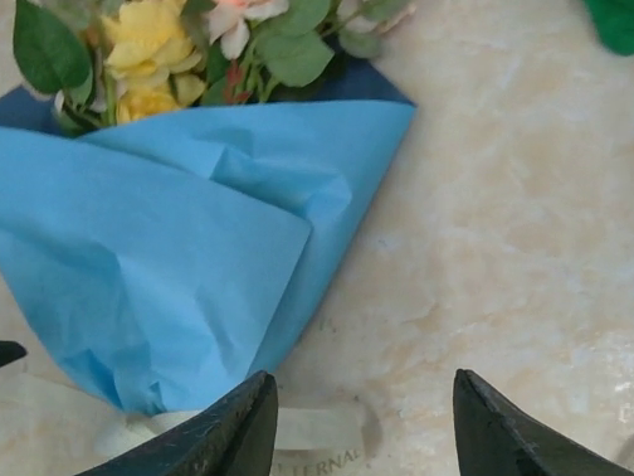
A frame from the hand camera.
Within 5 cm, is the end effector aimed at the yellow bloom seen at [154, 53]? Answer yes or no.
no
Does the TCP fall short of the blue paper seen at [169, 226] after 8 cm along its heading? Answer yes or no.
yes
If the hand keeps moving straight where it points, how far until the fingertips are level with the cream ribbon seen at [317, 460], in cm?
5.8 cm
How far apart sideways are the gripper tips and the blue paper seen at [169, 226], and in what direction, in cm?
left 10.8 cm
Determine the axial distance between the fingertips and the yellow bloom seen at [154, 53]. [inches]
9.0 in
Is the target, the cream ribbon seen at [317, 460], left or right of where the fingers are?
left
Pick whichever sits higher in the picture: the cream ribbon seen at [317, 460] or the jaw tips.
the jaw tips
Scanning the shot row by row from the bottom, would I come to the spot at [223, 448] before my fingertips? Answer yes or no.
yes
